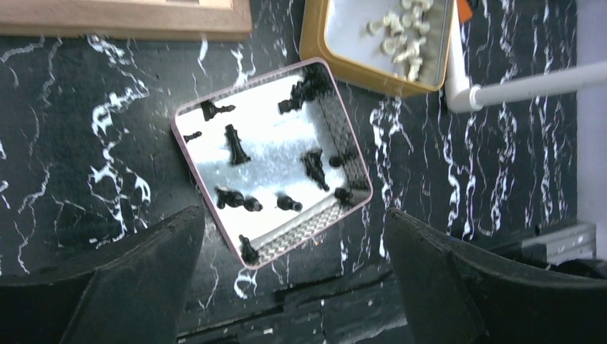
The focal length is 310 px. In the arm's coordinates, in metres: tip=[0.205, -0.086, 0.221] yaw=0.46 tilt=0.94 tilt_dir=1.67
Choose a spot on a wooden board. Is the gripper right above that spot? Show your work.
Wooden board: at (144, 19)
Going straight down, the gripper lands at: (213, 188)
Gap right in the image ≈ -0.066 m
Gap up in the image ≈ 0.158 m
Image right, in the arm's axes = (cos(yaw), sin(yaw)) = (cos(0.46), sin(0.46)) = (0.896, 0.444)
Image up, in the arm's axes = (-sin(yaw), cos(yaw)) = (-0.444, 0.896)
Move = gap right · image right + gap up · image up = -0.066 · (0.896, 0.444) + 0.158 · (-0.444, 0.896) = (-0.129, 0.112) m
Target = tip + move = (0.205, -0.086) + (-0.129, 0.112) = (0.076, 0.026) m
Length of the move = √((-0.129)² + 0.112²) = 0.171 m
Lined up (within 0.02 m)? 0.171 ≥ 0.02, so no
